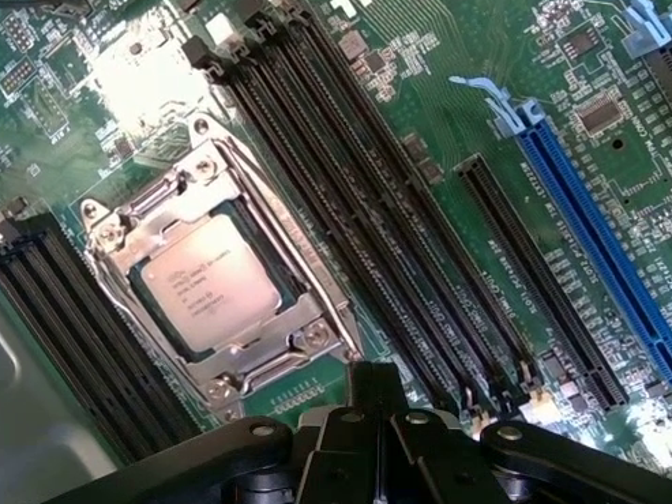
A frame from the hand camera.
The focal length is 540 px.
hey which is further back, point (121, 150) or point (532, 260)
point (121, 150)
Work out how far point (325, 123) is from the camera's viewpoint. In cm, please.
17.0 cm
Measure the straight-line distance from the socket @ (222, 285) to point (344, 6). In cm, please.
10.1 cm
